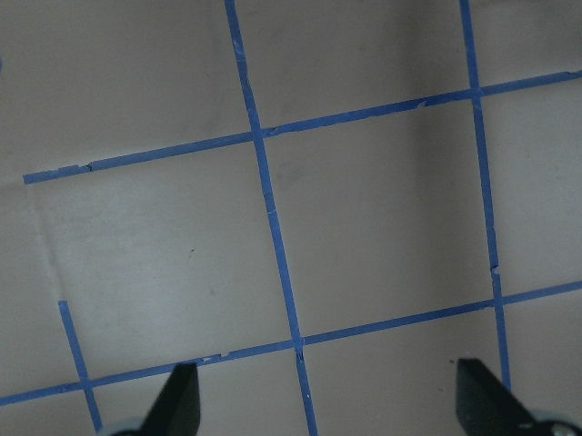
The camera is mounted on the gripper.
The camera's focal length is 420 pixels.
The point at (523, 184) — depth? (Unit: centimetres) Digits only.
47.2
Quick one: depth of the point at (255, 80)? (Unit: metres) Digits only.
0.440
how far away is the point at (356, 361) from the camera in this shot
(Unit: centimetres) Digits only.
49.7
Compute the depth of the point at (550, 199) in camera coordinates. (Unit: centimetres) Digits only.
47.6
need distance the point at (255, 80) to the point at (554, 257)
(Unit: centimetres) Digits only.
39.3
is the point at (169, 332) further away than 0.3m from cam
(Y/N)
Y
